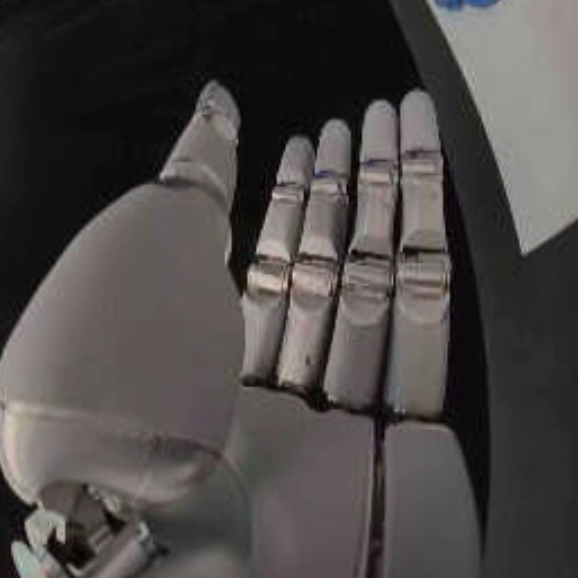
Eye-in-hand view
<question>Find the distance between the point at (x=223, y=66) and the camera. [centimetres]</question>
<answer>71.3</answer>
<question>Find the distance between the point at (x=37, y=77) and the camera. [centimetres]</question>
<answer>80.4</answer>
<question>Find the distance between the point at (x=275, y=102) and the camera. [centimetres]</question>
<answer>68.5</answer>
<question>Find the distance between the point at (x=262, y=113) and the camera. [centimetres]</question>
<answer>68.5</answer>
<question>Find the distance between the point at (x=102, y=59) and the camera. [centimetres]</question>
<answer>77.0</answer>
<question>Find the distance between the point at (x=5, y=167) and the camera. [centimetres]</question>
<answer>76.2</answer>
